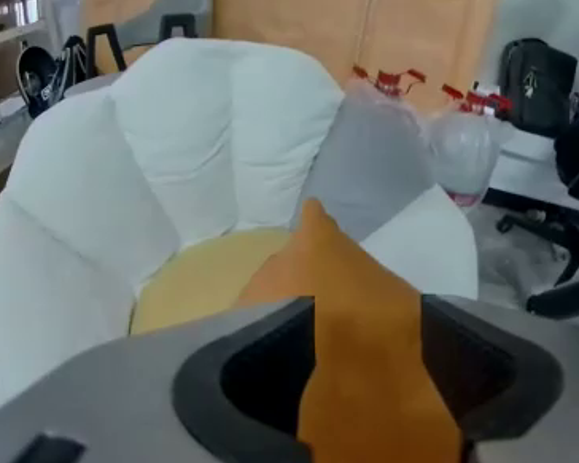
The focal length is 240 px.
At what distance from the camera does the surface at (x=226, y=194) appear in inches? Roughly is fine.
19 inches

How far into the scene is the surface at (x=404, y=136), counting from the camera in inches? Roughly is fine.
16 inches

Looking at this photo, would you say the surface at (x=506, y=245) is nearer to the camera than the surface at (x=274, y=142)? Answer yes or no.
No

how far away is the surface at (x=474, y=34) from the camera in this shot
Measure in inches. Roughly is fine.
16 inches

